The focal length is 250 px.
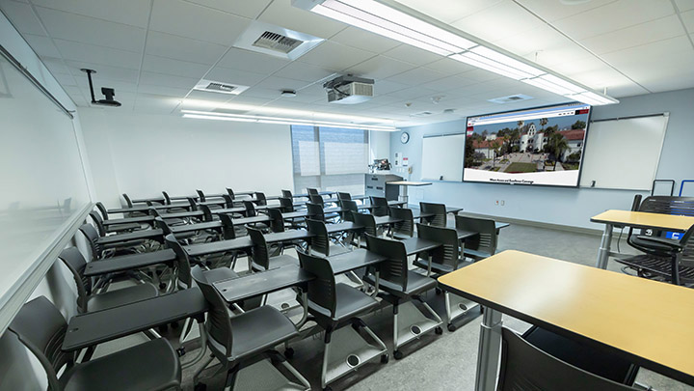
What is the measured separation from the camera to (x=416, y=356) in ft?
6.91

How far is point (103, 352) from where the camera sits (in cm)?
212

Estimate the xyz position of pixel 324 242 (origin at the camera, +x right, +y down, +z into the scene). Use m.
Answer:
(-0.29, 0.61, 3.23)

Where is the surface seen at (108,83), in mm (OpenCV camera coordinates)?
(-3377, -1583, 3568)

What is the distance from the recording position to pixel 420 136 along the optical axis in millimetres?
8797

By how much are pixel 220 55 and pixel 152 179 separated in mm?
4864

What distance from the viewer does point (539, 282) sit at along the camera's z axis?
1.32 metres

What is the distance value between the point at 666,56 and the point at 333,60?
3903 mm

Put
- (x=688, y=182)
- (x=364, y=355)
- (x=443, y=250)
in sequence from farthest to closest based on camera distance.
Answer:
(x=688, y=182), (x=443, y=250), (x=364, y=355)

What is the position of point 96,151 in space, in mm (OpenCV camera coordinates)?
(-5368, -952, 5410)

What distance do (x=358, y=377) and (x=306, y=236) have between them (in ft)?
5.44

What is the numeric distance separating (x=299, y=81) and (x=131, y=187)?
201 inches

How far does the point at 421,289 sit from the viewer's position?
223 cm

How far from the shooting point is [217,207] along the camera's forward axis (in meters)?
6.52

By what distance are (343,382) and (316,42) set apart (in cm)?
298

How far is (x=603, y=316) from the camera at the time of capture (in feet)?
3.36

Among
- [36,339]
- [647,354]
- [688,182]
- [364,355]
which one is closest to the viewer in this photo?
[647,354]

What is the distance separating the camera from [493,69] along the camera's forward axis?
9.09 feet

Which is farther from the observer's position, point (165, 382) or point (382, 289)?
point (382, 289)

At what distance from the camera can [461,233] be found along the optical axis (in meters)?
3.10

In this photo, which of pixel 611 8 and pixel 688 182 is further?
pixel 688 182

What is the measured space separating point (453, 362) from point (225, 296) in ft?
6.02

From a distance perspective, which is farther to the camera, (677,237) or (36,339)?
(677,237)
